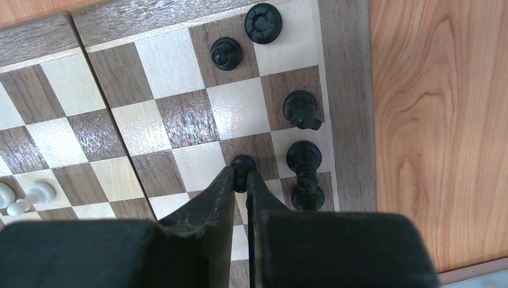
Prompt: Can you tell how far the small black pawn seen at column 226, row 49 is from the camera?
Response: approximately 12.2 centimeters

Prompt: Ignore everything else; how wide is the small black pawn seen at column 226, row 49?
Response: approximately 1.5 centimeters

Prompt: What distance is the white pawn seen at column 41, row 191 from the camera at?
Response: approximately 16.9 centimeters

